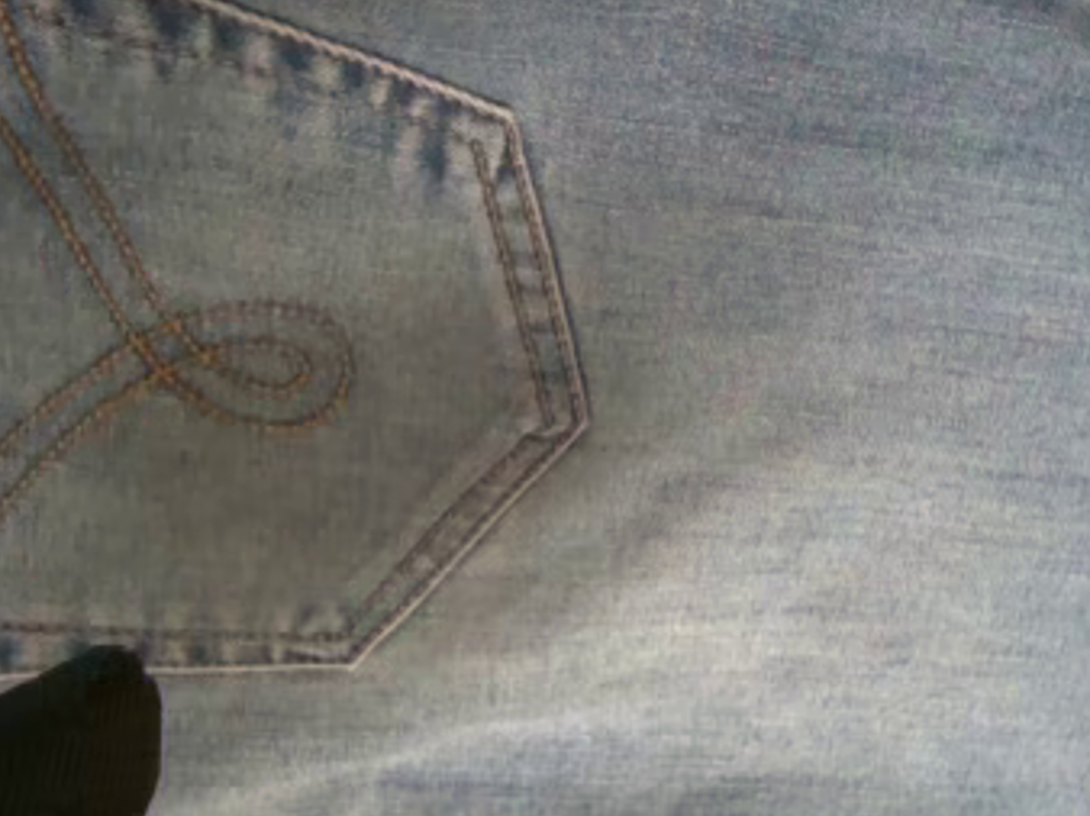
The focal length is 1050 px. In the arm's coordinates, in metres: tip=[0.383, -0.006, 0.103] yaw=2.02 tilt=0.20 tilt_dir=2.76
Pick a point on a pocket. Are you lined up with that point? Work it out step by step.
Pocket: pixel (111, 362)
Going straight down, the gripper lands at: (572, 329)
Gap right in the picture ~ -0.085 m
Gap up in the picture ~ -0.003 m
Picture right, in the arm's axes = (cos(yaw), sin(yaw)) = (cos(2.02), sin(2.02)) = (-0.434, 0.901)
Picture up, in the arm's axes = (-sin(yaw), cos(yaw)) = (-0.901, -0.434)
Move = gap right * picture right + gap up * picture up = -0.085 * (-0.434, 0.901) + (-0.003) * (-0.901, -0.434) = (0.040, -0.075) m
Goal = tip + move = (0.383, -0.006) + (0.040, -0.075) = (0.423, -0.081) m
Distance to move = sqrt(0.040**2 + (-0.075)**2) = 0.085 m
Lined up (within 0.02 m)? 0.085 >= 0.02, so no
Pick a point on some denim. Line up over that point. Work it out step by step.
Denim: pixel (475, 256)
Going straight down, the gripper lands at: (572, 329)
Gap right in the picture ~ -0.018 m
Gap up in the picture ~ 0.015 m
Picture right, in the arm's axes = (cos(yaw), sin(yaw)) = (cos(2.02), sin(2.02)) = (-0.434, 0.901)
Picture up, in the arm's axes = (-sin(yaw), cos(yaw)) = (-0.901, -0.434)
Move = gap right * picture right + gap up * picture up = -0.018 * (-0.434, 0.901) + 0.015 * (-0.901, -0.434) = (-0.006, -0.023) m
Goal = tip + move = (0.383, -0.006) + (-0.006, -0.023) = (0.377, -0.029) m
Distance to move = sqrt((-0.006)**2 + (-0.023)**2) = 0.024 m
Already lined up (within 0.02 m)? 0.024 >= 0.02, so no
